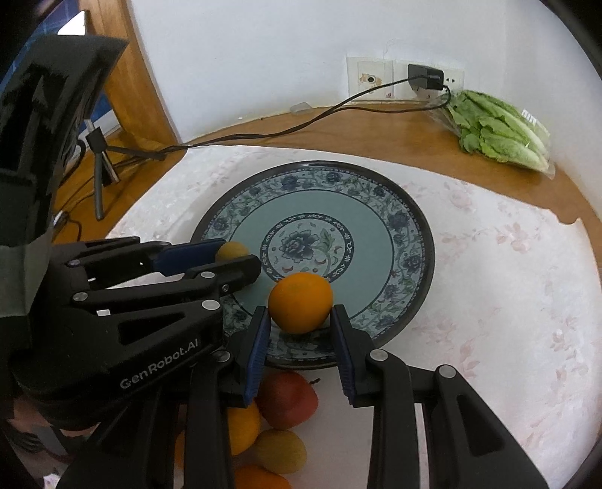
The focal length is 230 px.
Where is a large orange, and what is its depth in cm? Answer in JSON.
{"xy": [300, 302], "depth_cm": 10.8}
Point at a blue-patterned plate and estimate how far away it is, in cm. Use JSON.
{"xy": [339, 221], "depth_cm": 17.6}
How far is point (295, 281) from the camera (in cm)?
11.5
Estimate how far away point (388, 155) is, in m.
0.244
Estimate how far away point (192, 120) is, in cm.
33.7
